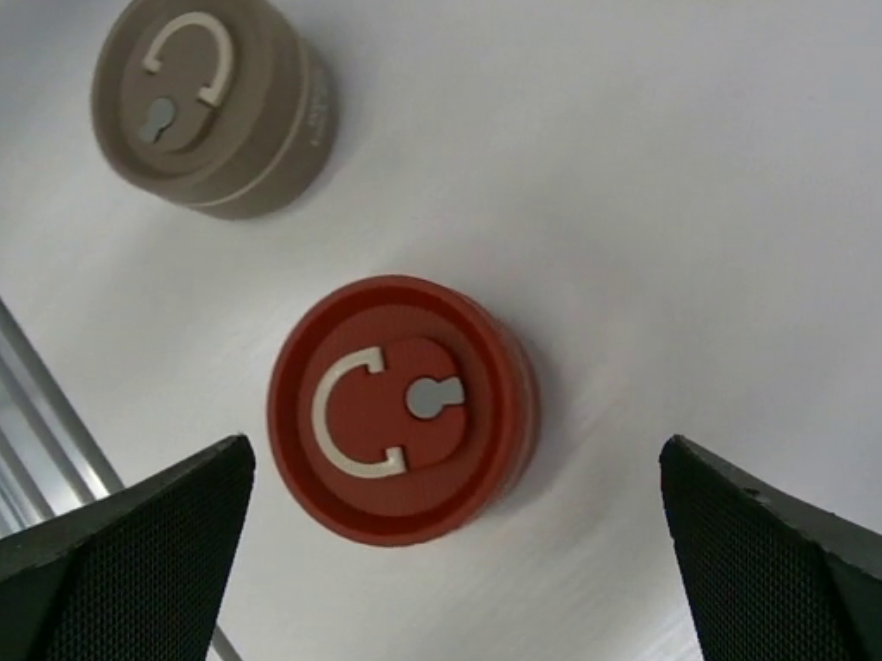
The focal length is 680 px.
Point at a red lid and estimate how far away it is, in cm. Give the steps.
Position in the image: (403, 411)
Edge pixels: (296, 495), (498, 323)
Size in the image = √((498 − 296)² + (495 − 323)²) = 265 px
True size ≈ 11.5 cm
Distance from the camera = focal length × true size ÷ size in the image = 680 × 11.5 ÷ 265 = 29.5 cm
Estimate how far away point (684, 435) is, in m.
0.308
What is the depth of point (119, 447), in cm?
40.2
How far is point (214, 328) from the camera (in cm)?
38.9
